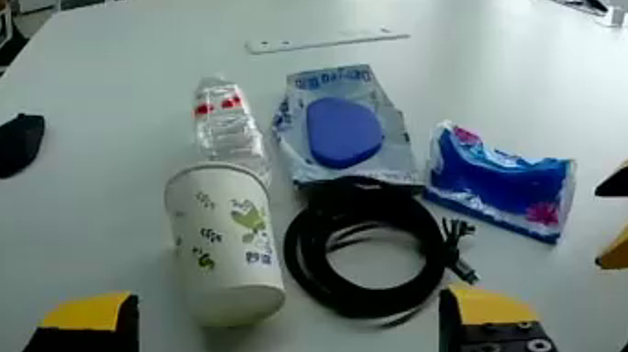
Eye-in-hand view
Suppose a bug flipped the camera feed horizontally. Would the paper cup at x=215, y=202 then show up to the left or right of the blue wipes pack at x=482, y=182?
right

If you listed the objects in the order a Hebrew reader scans a line, which comes last, the black mouse or the paper cup?
the black mouse

After rotating the image 360 degrees, is the black mouse on the left or right of the blue wipes pack?
left

